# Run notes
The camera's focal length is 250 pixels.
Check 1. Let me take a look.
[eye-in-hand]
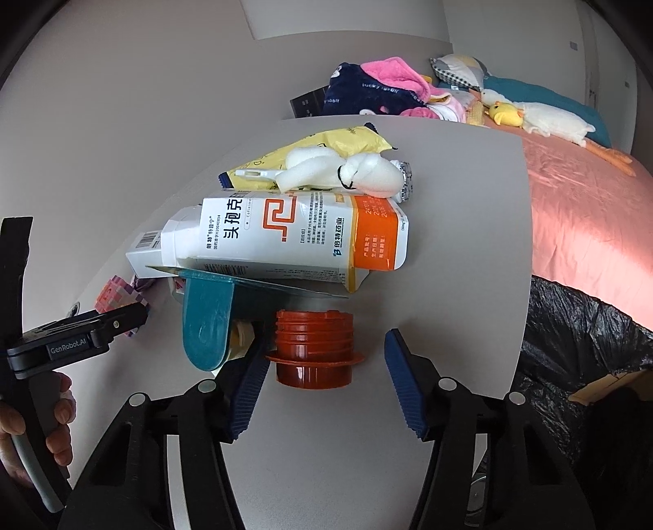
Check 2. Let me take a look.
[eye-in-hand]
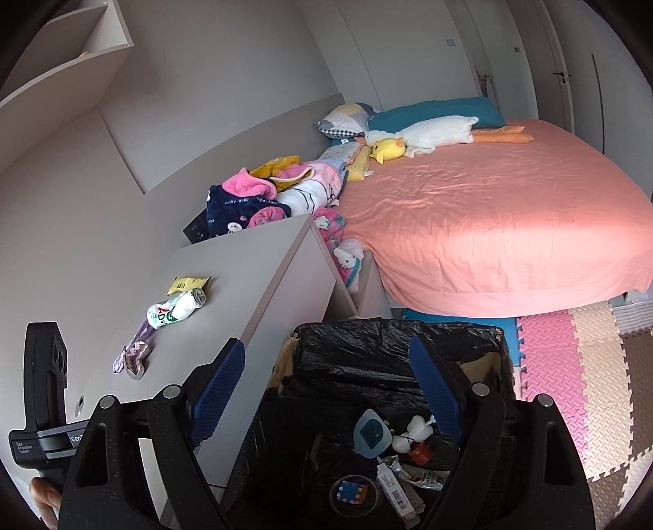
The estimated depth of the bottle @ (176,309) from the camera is 34.5 cm.
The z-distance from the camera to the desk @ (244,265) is 41.8 cm.
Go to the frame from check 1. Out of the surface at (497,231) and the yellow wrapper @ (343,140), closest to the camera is the surface at (497,231).
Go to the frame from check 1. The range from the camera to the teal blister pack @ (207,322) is 10.6 cm.
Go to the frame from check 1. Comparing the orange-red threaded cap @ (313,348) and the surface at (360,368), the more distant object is the surface at (360,368).
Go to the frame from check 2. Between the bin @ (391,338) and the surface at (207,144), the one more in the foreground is the bin @ (391,338).
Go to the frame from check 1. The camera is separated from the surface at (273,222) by 12.7 cm.
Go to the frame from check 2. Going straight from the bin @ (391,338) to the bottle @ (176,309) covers 32.9 cm.
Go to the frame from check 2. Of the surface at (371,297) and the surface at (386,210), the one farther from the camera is the surface at (386,210).
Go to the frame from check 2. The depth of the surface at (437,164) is 105.5 cm.
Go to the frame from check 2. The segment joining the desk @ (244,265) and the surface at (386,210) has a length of 64.7 cm.
